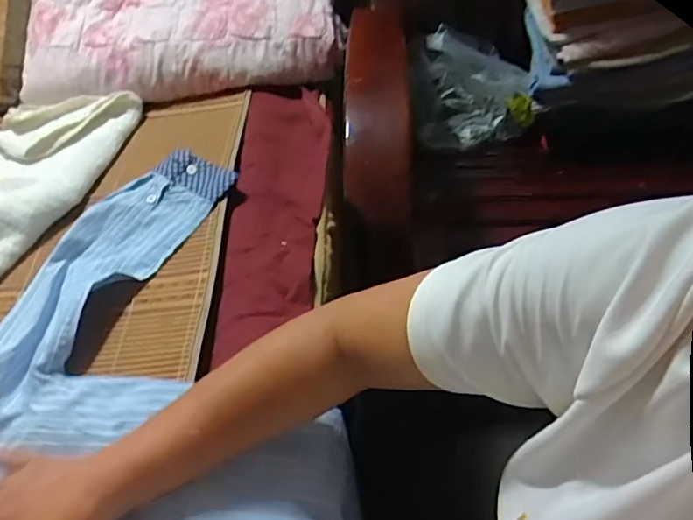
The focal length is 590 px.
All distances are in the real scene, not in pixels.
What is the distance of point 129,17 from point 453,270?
2.254 feet

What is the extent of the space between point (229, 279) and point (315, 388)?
215mm

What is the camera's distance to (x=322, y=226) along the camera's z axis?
680mm

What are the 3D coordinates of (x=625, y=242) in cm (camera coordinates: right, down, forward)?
(13.4, -0.8, 28.2)

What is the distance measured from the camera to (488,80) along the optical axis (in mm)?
943

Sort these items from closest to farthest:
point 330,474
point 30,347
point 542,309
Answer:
point 542,309 < point 330,474 < point 30,347

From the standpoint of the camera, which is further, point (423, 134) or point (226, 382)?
point (423, 134)

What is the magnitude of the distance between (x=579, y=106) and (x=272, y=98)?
1.471 feet

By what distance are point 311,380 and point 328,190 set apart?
339 millimetres

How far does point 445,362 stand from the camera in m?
0.371

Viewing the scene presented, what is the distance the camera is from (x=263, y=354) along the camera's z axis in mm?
452

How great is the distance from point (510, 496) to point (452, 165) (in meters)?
0.620

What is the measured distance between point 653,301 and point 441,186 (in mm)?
642

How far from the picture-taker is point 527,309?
329mm

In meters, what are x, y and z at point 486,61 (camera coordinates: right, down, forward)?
(0.232, -0.327, 0.969)

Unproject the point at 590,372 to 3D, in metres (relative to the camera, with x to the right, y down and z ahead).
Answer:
(0.117, 0.054, 0.281)

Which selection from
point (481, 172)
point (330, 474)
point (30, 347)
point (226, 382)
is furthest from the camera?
point (481, 172)

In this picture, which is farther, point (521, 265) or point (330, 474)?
point (330, 474)

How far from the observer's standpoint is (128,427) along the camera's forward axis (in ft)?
1.692

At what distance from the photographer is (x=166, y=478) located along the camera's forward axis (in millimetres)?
450

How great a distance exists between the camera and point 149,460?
44.4 centimetres

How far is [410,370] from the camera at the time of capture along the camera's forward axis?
0.420 metres
